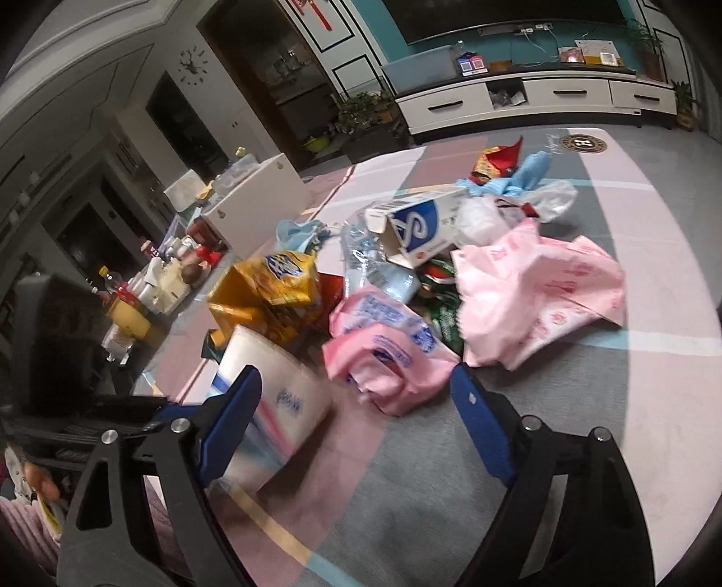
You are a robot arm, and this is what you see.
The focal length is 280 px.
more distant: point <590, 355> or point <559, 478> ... point <590, 355>
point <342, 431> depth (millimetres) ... 183
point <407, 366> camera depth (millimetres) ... 140
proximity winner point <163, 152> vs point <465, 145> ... point <465, 145>
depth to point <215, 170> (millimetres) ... 3446
